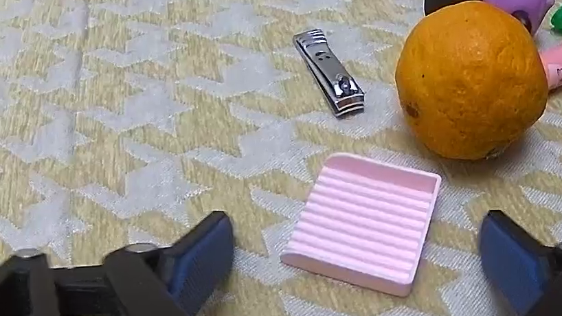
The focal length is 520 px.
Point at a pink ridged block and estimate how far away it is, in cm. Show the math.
Pixel: (363, 224)
Endpoints: (305, 205), (424, 237)
Apparent size = √((424 - 305)² + (237 - 205)²) = 123 px
Actual size ≈ 4.0 cm
Distance from the camera = focal length × actual size / apparent size = 520 × 4.0 / 123 = 16.9 cm
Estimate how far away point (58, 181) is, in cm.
17.7
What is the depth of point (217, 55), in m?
0.232
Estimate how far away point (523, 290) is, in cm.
11.0
